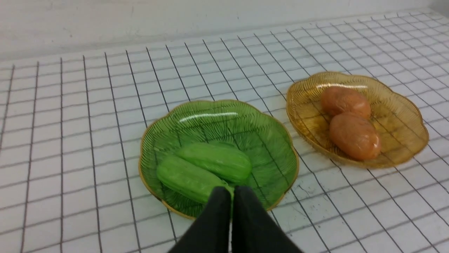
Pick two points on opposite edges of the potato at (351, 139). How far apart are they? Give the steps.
True size ≈ 6.5 cm
Opposite edges: (343, 151), (367, 120)
Size in the image = √((367 - 343)² + (151 - 120)²) = 39 px
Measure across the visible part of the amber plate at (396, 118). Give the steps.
True size ≈ 24.7 cm
Opposite edges: (286, 110), (427, 130)
Size in the image = √((427 - 286)² + (130 - 110)²) = 142 px
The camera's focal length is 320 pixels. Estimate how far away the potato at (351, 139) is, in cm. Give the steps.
Distance = focal length · true size / size in the image = 320 · 6.5 / 39 = 53.3 cm
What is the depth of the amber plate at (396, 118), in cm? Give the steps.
Distance = focal length · true size / size in the image = 320 · 24.7 / 142 = 55.7 cm
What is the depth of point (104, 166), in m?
0.514
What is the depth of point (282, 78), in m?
0.713
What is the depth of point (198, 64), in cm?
73.3
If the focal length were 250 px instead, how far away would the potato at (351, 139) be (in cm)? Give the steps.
Distance = focal length · true size / size in the image = 250 · 6.5 / 39 = 41.7 cm
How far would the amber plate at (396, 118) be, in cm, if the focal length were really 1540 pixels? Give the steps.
Distance = focal length · true size / size in the image = 1540 · 24.7 / 142 = 267.9 cm
